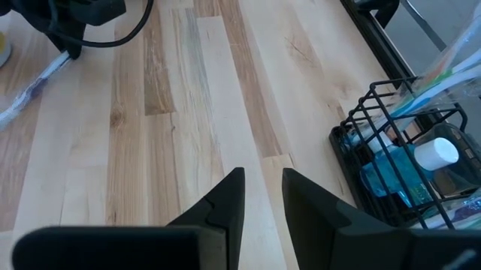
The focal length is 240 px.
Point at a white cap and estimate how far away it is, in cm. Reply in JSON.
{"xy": [437, 154], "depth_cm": 19.6}
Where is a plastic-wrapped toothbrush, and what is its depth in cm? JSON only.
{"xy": [34, 89], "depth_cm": 32.4}
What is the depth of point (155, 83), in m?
0.341
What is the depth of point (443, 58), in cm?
18.9
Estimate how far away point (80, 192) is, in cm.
26.5
